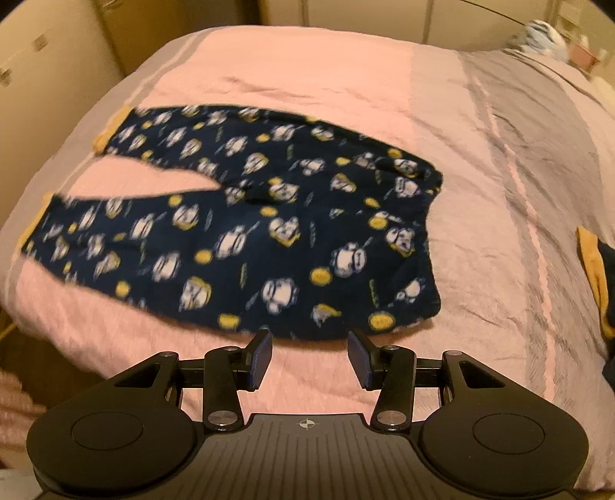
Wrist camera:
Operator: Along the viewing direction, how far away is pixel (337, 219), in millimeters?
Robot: 455mm
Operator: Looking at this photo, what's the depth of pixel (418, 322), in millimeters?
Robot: 357mm
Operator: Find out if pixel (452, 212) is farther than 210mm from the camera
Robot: yes
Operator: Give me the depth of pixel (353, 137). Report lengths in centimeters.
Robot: 55.7cm
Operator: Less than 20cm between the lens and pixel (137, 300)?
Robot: no
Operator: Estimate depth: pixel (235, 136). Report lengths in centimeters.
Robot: 59.5cm
